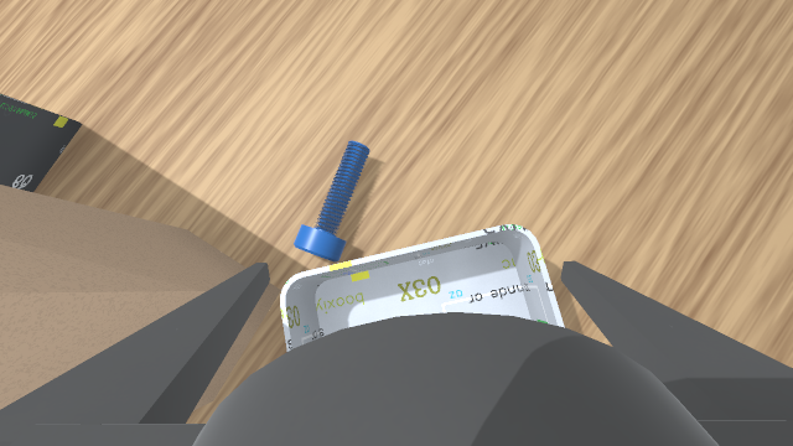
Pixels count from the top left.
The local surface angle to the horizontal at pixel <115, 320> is 90°.
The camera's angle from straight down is 12°.
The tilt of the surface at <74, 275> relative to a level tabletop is 90°.
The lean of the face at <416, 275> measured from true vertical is 90°.
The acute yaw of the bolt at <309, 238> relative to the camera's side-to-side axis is 69°.
